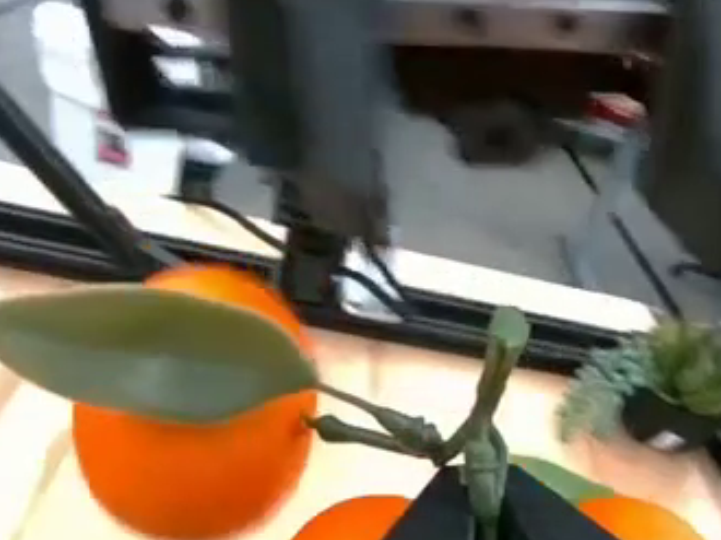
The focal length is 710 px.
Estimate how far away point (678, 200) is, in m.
0.12
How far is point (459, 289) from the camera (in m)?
0.70
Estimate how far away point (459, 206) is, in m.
3.22
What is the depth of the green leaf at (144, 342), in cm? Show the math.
Real size: about 1.8 cm
Opposite edges: (130, 411), (155, 289)
Apparent size = sqrt((155 - 130)^2 + (411 - 289)^2) = 125 px
Depth = focal length * real size / apparent size = 710 * 1.8 / 125 = 10.2 cm
